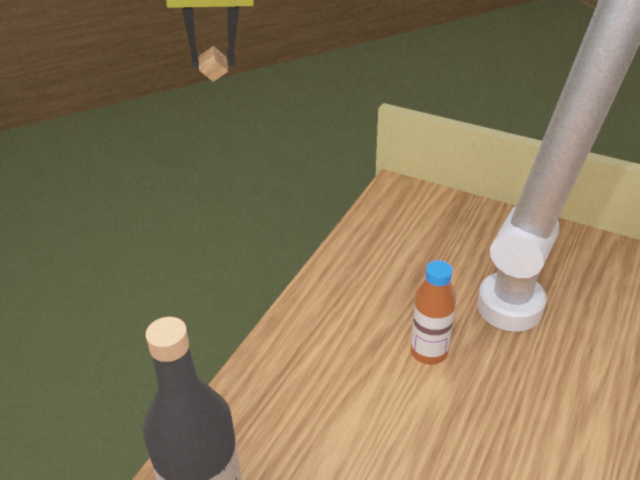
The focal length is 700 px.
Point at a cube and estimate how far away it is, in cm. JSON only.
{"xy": [213, 63], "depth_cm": 94.1}
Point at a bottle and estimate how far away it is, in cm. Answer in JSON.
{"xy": [186, 414], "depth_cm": 55.9}
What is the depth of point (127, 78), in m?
2.967
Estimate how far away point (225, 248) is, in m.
2.262
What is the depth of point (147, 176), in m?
2.582
